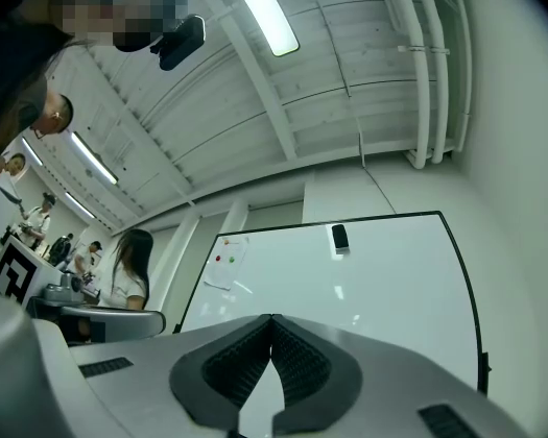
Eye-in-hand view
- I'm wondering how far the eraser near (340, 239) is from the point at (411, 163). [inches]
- Around 52.6 inches.
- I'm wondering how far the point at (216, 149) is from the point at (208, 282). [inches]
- Around 64.8 inches.
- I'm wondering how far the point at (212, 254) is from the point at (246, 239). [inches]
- Around 9.4 inches.
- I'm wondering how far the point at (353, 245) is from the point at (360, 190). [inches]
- Around 32.7 inches.
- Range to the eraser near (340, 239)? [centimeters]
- The camera is 59.6 centimeters from the eraser near (340, 239).
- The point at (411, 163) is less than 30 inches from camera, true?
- No.
